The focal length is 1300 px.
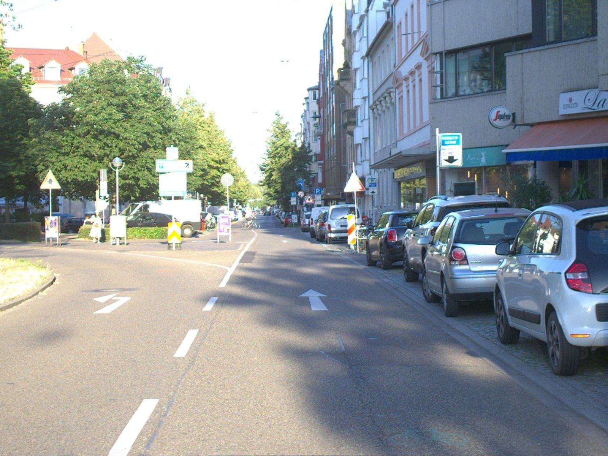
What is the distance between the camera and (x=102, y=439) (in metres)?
8.94

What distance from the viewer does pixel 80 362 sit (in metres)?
13.4

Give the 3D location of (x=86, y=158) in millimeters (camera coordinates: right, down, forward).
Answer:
(-11870, -3758, 70692)

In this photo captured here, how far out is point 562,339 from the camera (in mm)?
12095

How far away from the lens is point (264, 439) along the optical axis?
904cm

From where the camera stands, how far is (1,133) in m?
78.7

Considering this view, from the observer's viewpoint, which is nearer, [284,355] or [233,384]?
[233,384]

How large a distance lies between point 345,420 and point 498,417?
1171 mm

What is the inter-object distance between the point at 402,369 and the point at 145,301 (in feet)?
34.6

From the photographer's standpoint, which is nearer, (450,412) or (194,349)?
(450,412)

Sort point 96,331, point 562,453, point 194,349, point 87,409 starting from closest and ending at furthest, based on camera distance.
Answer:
point 562,453 → point 87,409 → point 194,349 → point 96,331

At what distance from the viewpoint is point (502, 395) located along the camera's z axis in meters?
11.1

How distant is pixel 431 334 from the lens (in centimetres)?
1640

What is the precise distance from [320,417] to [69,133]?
62.2 meters

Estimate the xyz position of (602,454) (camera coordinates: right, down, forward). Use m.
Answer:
(1.93, 1.46, 8.45)

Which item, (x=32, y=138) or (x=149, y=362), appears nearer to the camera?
(x=149, y=362)

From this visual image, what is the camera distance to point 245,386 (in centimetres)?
1174

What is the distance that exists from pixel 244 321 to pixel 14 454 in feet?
32.7

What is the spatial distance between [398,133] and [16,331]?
60.2 metres

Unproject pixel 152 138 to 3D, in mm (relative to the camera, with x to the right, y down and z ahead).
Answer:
(-8326, -4896, 71206)

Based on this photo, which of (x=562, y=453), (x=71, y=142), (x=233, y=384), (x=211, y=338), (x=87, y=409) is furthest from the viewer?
(x=71, y=142)

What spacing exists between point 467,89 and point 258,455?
44.8 metres

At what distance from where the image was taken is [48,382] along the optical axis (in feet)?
38.7
